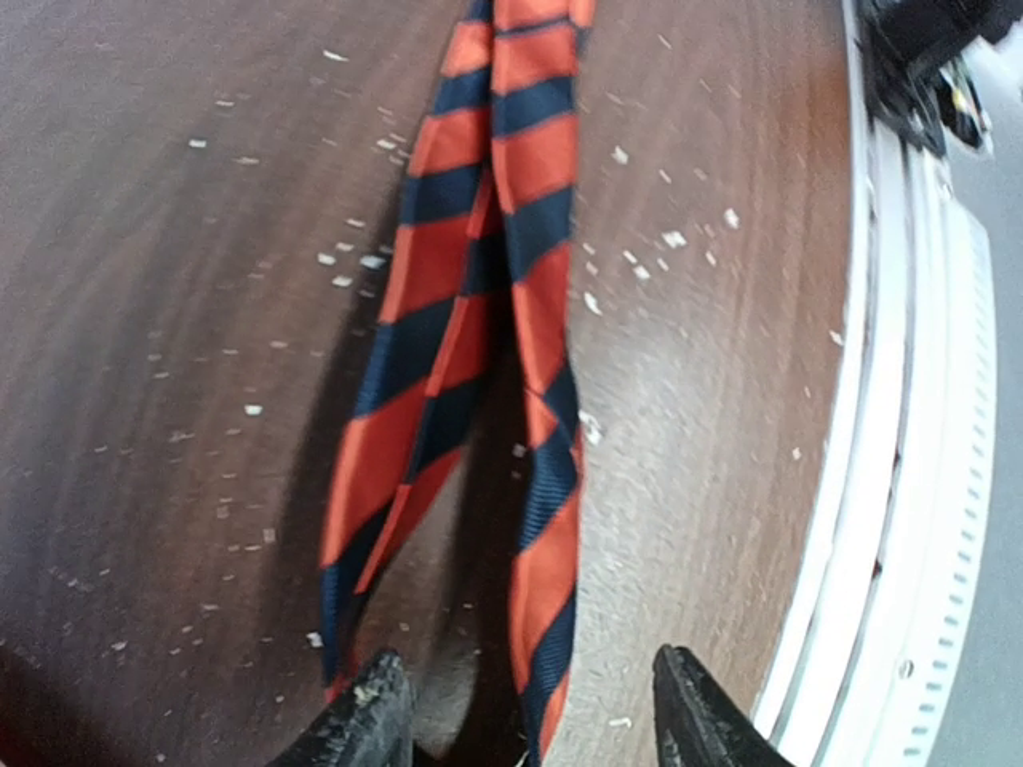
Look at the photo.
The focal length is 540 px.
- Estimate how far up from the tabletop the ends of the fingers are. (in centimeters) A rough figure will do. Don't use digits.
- six centimetres
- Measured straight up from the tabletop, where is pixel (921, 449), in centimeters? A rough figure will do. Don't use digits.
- zero centimetres
